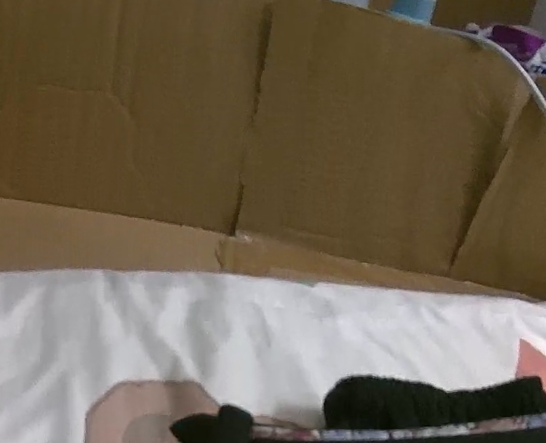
depth to the spot at pixel (95, 125) (centimetres): 41.0
viewer distance to the spot at pixel (59, 308) (centimetres): 29.3
depth at the spot at pixel (48, 127) (centimetres): 40.4
the spot at pixel (499, 299) depth from viewpoint (centimetres): 41.5
